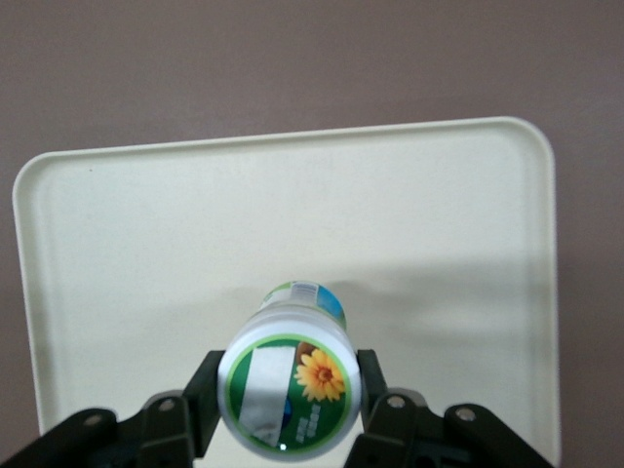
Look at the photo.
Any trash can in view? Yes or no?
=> no
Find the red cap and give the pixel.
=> not in view
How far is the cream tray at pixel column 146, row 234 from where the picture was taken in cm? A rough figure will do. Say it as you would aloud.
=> twenty-nine centimetres
